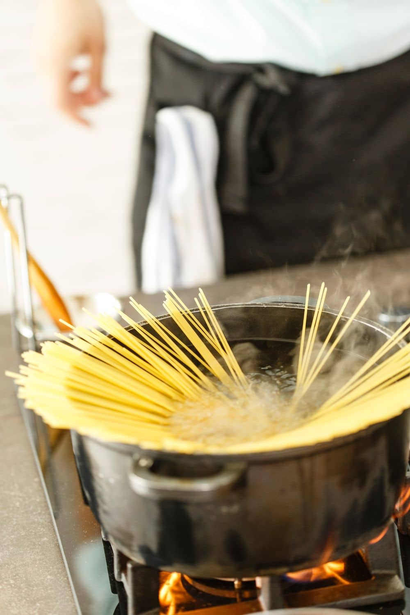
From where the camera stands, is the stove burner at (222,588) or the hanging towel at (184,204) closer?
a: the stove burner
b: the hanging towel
a: the stove burner

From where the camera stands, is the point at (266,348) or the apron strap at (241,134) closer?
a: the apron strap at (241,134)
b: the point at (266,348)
b: the point at (266,348)

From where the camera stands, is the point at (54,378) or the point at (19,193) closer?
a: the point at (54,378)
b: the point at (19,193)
a: the point at (54,378)

